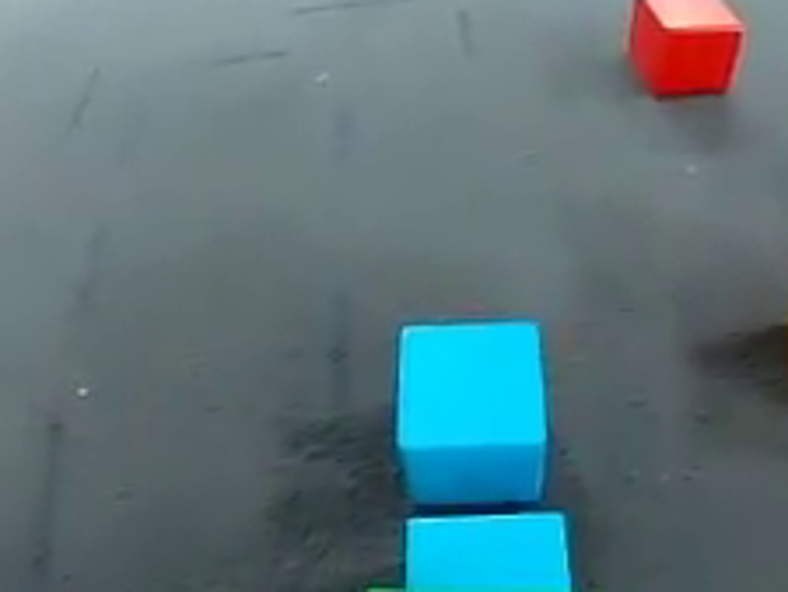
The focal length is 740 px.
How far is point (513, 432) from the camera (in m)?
0.147
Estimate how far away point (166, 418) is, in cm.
18.7
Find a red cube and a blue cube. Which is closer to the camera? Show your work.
Red cube: at (688, 40), depth ≈ 22.3 cm
Blue cube: at (471, 380), depth ≈ 15.4 cm
Compare the depths: 15.4 < 22.3
Answer: blue cube
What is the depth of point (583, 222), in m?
0.215
